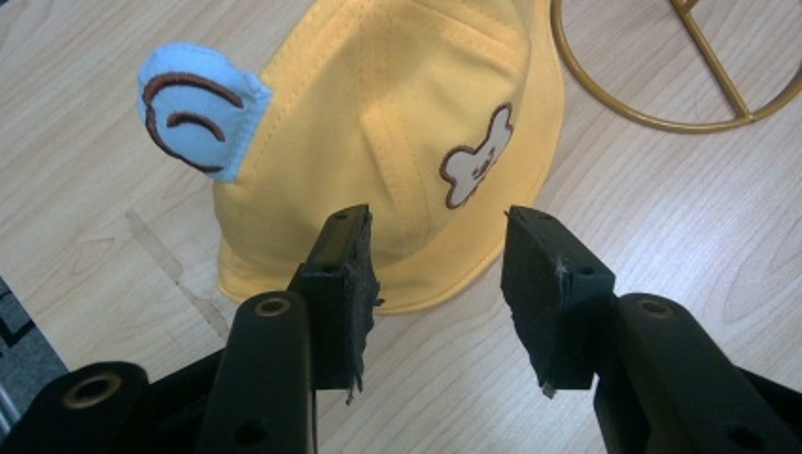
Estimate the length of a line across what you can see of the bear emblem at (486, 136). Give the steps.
True size: about 4.0 cm
Edges: (450, 187), (510, 104)
Apparent size = sqrt((510 - 450)^2 + (187 - 104)^2) = 102 px
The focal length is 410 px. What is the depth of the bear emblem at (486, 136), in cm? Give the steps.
Depth = focal length * true size / apparent size = 410 * 4.0 / 102 = 16.1 cm
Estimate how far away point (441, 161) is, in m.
0.155
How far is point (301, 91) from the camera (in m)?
0.131
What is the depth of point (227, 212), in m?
0.159
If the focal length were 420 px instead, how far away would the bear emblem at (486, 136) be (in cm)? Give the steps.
Depth = focal length * true size / apparent size = 420 * 4.0 / 102 = 16.5 cm
